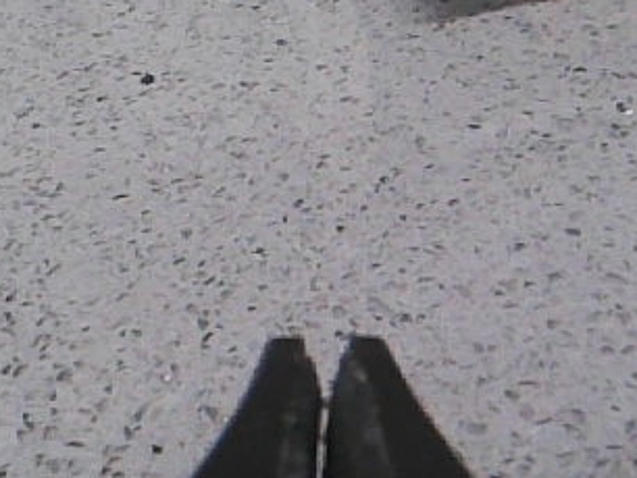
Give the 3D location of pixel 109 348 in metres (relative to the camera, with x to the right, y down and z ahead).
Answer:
(-0.039, 0.020, 0.195)

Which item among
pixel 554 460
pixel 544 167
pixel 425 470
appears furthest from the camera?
pixel 544 167

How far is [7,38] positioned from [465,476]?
0.24 meters

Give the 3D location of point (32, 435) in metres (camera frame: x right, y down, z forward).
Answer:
(-0.049, 0.033, 0.183)

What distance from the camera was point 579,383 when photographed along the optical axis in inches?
6.97

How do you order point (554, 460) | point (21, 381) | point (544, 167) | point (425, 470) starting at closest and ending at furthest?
point (425, 470)
point (554, 460)
point (21, 381)
point (544, 167)

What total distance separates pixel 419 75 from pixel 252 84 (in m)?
0.04

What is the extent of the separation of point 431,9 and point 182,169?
88 mm

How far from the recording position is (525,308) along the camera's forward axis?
19.1 centimetres

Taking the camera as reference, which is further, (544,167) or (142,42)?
(142,42)

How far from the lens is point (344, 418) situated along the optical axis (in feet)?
0.31

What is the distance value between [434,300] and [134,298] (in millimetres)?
59

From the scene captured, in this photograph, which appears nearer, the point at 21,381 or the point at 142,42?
the point at 21,381

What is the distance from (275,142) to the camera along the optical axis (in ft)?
0.78

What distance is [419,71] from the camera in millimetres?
253

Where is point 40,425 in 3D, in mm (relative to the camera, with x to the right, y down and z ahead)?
(-48, 32, 184)

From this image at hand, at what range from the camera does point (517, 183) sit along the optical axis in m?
0.22

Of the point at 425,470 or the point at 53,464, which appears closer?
the point at 425,470

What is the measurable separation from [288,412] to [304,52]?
182mm

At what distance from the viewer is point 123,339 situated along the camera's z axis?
197mm

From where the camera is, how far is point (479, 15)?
0.27 m

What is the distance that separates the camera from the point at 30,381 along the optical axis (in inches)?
7.54

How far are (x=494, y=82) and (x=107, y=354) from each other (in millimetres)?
113
